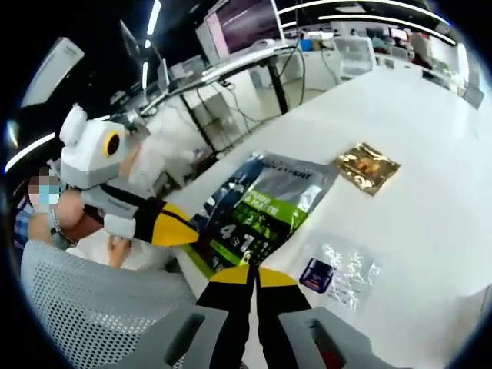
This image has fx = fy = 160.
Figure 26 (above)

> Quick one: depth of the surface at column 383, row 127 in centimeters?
18 centimeters
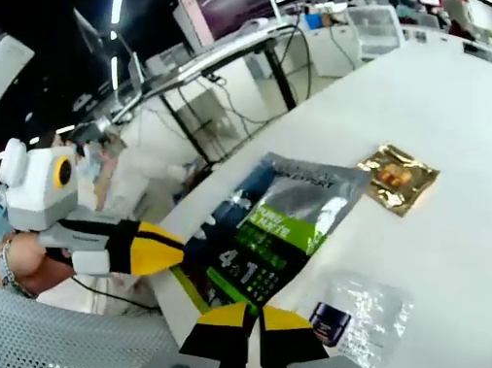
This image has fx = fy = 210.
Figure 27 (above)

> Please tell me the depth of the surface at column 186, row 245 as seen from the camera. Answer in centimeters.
18 centimeters
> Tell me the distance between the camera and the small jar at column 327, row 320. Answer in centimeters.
9 centimeters
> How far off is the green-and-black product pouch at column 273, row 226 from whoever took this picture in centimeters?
15 centimeters
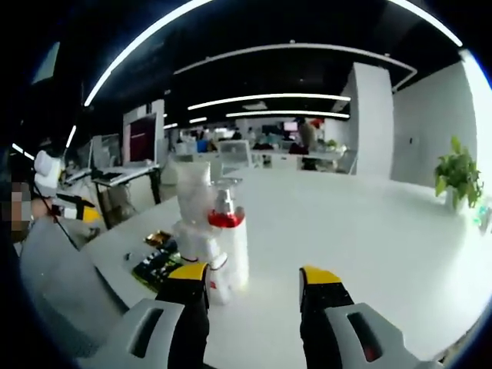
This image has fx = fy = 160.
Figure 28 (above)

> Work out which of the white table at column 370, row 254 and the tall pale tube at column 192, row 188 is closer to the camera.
The tall pale tube
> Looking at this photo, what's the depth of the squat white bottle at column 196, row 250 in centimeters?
16 centimeters
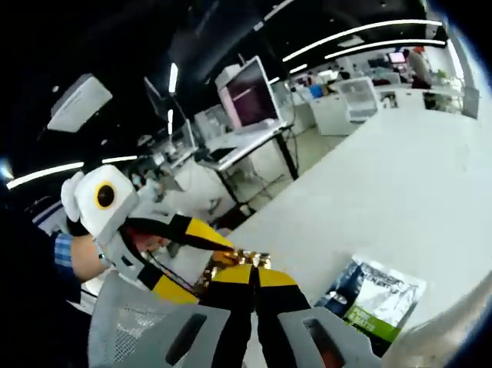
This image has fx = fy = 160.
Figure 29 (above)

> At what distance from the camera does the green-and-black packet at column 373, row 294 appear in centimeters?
12 centimeters
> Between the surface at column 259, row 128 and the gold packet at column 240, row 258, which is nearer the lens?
The gold packet at column 240, row 258
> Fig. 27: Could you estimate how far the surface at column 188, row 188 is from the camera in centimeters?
158 centimeters
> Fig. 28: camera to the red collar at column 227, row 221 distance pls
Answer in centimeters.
18 centimeters
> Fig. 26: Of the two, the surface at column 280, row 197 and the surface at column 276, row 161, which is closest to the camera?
The surface at column 280, row 197
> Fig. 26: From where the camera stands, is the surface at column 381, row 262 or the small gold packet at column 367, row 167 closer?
The surface at column 381, row 262
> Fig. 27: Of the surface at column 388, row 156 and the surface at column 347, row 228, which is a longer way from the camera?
The surface at column 388, row 156
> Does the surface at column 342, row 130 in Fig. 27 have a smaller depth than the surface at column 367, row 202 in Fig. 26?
No
